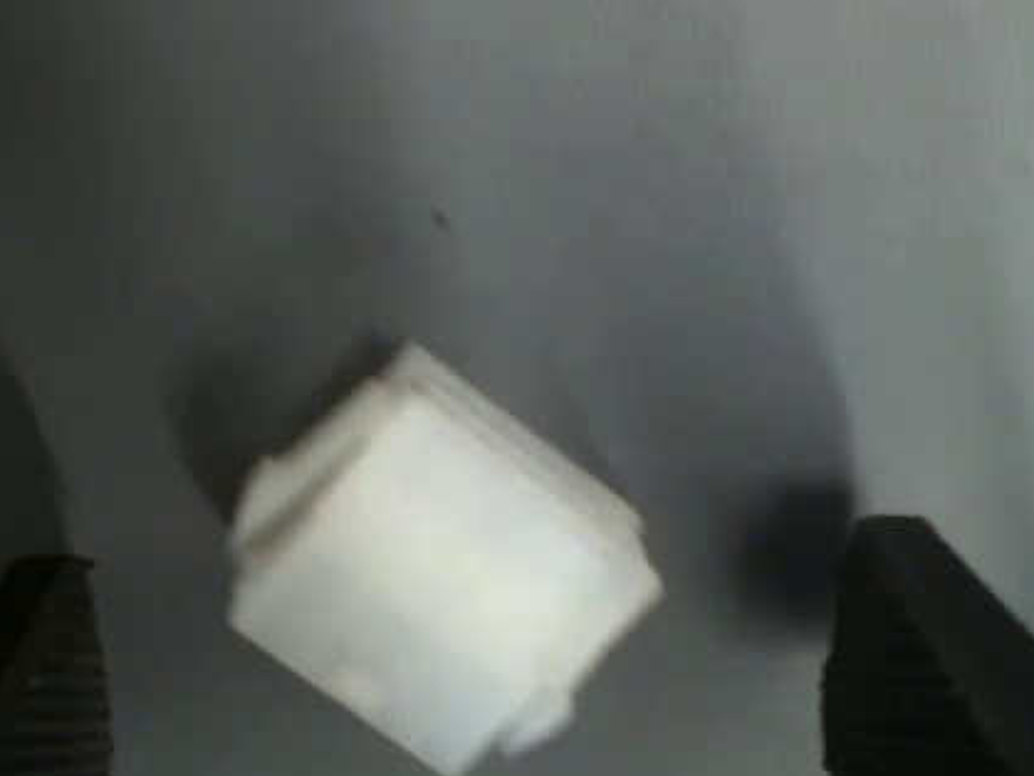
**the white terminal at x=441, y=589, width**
approximately 3.0 centimeters

